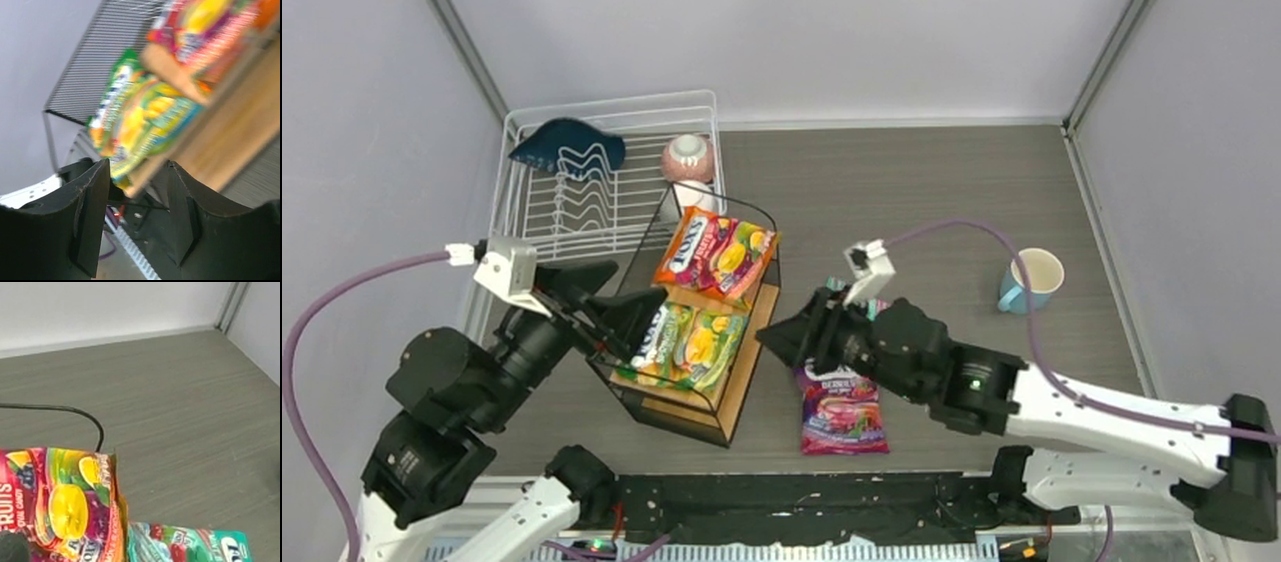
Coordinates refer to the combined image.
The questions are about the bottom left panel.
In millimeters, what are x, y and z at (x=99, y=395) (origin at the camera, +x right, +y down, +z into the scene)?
(-64, -41, 818)

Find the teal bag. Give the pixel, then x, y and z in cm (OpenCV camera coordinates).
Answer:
(186,556), at (5.5, 16.0, 58.3)

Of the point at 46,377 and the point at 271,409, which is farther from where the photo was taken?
the point at 271,409

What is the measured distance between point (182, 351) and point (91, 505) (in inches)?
25.49

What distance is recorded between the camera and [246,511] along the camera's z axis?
0.707 m

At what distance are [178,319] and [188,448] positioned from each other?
37.5 centimetres

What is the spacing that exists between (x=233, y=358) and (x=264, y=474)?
12.83 inches

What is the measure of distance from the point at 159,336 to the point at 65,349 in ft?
0.688

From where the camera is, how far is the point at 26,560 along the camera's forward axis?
0.478 feet

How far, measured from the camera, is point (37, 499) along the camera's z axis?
0.373 m

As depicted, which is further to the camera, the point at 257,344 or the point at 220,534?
the point at 257,344

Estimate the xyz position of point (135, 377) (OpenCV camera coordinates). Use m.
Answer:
(-0.006, -0.075, 0.884)

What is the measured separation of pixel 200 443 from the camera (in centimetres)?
79.4

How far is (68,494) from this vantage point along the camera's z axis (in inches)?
15.18

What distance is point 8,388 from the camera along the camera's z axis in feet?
2.526

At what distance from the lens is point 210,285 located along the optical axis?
1.042 m

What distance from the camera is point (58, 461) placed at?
40.3 centimetres

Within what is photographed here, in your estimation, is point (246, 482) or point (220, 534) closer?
point (220, 534)
